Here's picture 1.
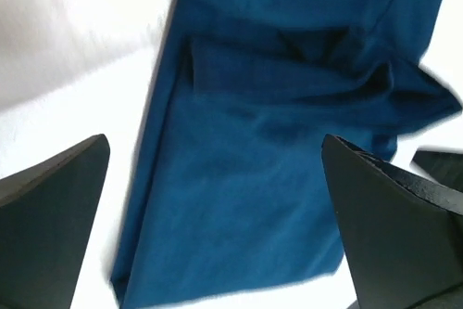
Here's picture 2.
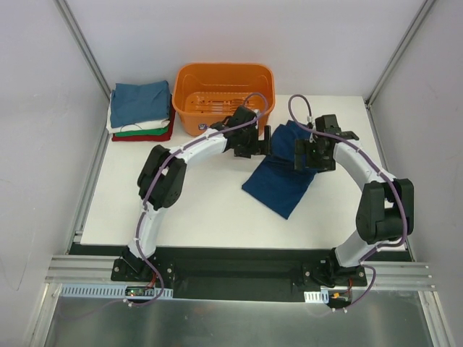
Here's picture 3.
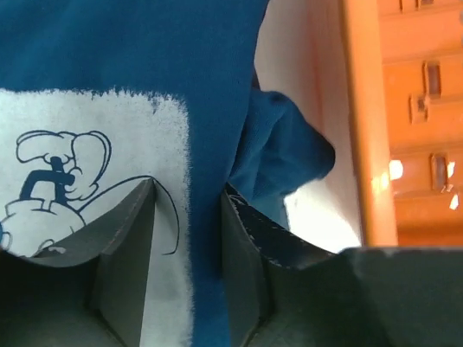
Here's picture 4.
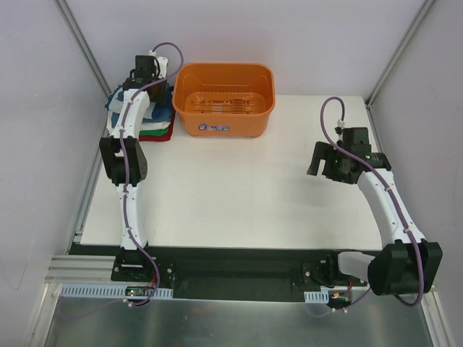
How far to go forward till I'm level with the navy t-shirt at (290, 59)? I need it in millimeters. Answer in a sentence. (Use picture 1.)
The navy t-shirt at (290, 59) lies ahead of the gripper tips, along the gripper axis, by 79 mm.
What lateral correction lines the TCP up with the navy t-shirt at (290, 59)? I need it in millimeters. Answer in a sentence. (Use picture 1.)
The horizontal offset in the image from the tool tip to the navy t-shirt at (290, 59) is 49 mm to the right.
